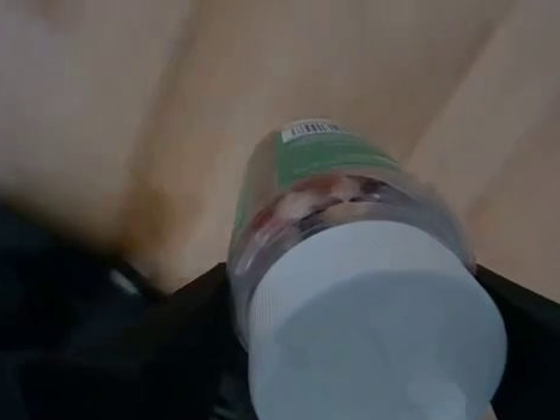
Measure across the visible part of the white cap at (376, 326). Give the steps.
Real size ~ 5.1 cm
Edge pixels: (248, 326), (503, 326)
Apparent size = 503 - 248 = 255 px
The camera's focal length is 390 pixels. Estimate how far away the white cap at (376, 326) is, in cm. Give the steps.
Distance = focal length * real size / apparent size = 390 * 5.1 / 255 = 7.8 cm
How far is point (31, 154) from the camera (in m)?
0.238
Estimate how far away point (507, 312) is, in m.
0.081
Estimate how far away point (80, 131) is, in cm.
23.0
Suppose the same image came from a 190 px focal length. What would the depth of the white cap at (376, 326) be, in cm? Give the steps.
Distance = focal length * real size / apparent size = 190 * 5.1 / 255 = 3.8 cm
